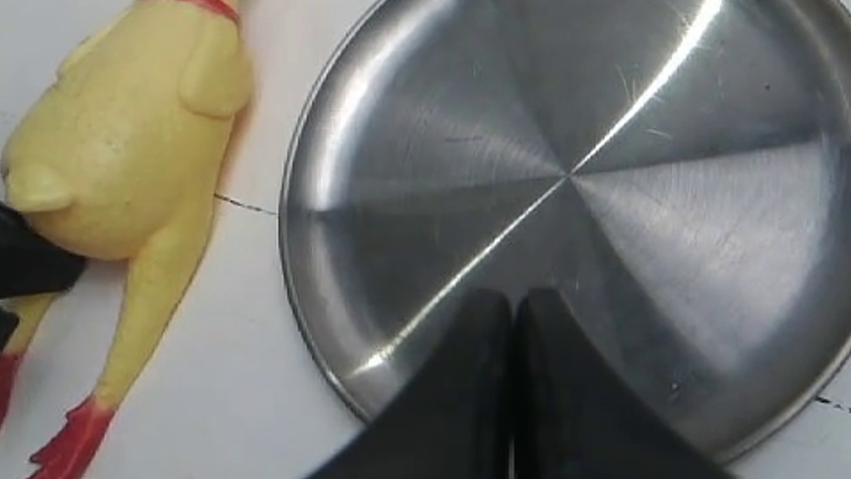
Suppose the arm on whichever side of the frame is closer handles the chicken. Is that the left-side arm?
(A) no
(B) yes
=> (B)
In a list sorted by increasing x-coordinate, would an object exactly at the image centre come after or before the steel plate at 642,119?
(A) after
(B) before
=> (B)
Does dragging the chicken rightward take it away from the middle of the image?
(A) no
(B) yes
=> (A)
